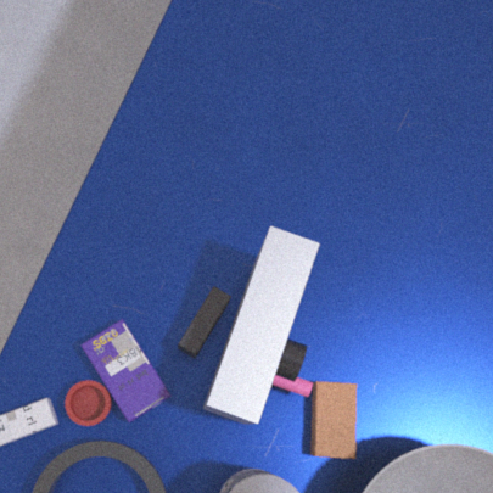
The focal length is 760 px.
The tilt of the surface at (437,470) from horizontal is 57 degrees.
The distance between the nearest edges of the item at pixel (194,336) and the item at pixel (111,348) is 2 cm.
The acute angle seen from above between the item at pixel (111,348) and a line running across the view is 56 degrees.
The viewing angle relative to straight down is 15 degrees.
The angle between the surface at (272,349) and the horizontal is 0 degrees.
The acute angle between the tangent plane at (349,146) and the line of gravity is 90 degrees.
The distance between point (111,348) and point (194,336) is 6 cm.
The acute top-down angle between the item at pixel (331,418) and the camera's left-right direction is 88 degrees.
